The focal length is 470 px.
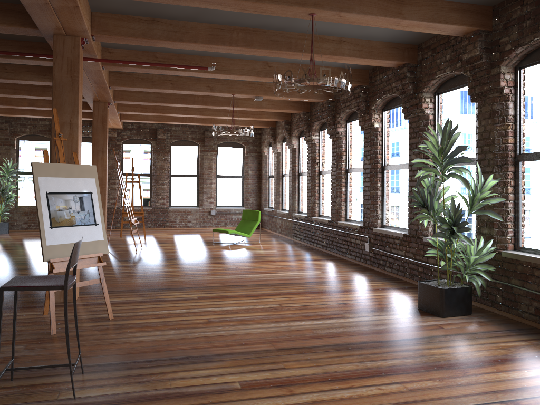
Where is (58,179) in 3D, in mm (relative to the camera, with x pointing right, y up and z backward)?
(-2084, 13, -4610)

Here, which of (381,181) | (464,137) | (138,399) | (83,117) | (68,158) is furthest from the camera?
(83,117)

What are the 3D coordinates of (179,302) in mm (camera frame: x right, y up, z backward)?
(-1052, -1414, -5436)

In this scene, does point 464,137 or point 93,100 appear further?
point 93,100

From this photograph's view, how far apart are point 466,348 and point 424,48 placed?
4.12 m

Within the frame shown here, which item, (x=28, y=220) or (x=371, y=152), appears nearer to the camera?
(x=371, y=152)

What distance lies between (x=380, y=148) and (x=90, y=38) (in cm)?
481

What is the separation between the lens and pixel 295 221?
1181 cm

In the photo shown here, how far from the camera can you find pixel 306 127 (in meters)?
10.8

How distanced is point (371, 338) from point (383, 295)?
1.78m

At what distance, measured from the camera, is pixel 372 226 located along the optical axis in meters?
7.99

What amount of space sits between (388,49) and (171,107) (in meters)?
6.43

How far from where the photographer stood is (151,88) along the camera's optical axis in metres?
8.50

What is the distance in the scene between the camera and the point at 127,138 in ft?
47.2

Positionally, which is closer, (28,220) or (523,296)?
(523,296)

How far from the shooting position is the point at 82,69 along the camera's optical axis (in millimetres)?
5626

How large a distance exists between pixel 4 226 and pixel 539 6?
520 inches

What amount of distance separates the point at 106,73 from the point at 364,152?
4.60m

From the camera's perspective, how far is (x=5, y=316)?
15.7 feet

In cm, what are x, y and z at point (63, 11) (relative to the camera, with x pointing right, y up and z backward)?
(-206, 169, -466)

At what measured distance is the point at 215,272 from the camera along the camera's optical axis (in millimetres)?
7333

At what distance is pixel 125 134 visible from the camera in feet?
47.1

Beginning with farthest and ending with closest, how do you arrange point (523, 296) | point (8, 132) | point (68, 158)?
point (8, 132), point (68, 158), point (523, 296)
